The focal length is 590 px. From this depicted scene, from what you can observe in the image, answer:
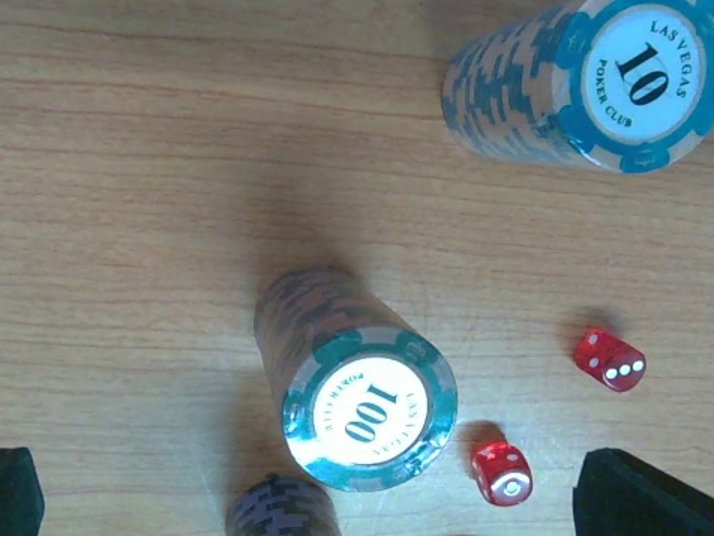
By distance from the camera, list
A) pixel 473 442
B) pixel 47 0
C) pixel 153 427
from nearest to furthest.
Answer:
1. pixel 47 0
2. pixel 153 427
3. pixel 473 442

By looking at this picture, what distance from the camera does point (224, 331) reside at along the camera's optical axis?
0.613ft

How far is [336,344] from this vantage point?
0.405 feet

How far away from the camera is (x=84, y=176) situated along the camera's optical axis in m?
0.168

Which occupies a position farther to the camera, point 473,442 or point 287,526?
point 473,442

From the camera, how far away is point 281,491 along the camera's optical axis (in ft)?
0.635

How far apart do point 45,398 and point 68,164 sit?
0.075 m

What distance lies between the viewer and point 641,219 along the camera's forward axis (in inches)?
8.25

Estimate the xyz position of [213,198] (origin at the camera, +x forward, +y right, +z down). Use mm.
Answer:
(178, -44, -21)

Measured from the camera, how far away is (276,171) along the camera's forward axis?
0.180 meters

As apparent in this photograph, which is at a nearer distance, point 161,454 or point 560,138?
point 560,138

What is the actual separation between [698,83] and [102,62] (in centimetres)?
14.9

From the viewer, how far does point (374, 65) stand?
18.0 cm

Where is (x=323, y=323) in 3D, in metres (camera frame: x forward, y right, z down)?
(0.133, -0.008, 0.013)

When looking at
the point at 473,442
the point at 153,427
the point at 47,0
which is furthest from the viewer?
the point at 473,442

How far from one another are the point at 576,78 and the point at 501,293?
0.309ft

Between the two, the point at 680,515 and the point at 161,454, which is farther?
the point at 161,454

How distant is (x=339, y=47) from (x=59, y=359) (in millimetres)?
130

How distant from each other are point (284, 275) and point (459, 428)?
0.279ft

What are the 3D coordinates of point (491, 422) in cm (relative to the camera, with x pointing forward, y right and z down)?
(21.4, 4.8, 5.5)

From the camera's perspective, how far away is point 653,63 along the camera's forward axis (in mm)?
125

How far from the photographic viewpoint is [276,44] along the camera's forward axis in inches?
6.79

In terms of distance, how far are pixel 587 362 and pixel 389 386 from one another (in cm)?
10.7
